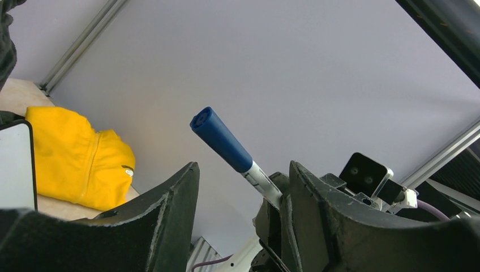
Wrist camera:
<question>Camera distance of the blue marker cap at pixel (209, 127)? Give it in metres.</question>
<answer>0.099</answer>
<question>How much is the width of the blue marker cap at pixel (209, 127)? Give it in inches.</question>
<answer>0.4</answer>
